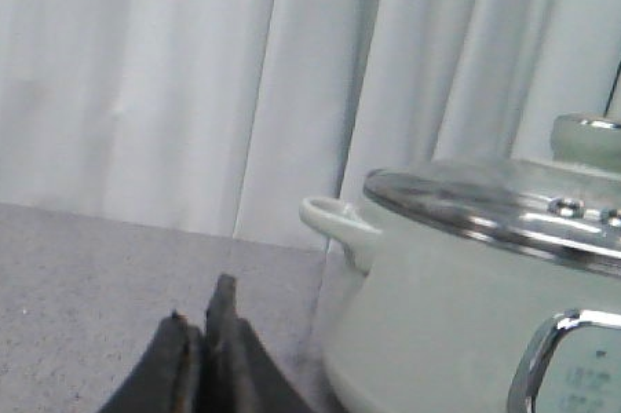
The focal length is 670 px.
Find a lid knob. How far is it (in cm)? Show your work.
Pixel: (596, 139)
Edges: (591, 166), (602, 115)
Size in pixels = √((602 - 591)² + (166 - 115)²) = 52 px
Physical size ≈ 2.8 cm
Depth = focal length × physical size / size in pixels = 670 × 2.8 / 52 = 36.1 cm
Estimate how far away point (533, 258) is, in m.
0.296
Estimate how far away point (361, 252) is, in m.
0.367
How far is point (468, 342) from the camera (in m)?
0.312
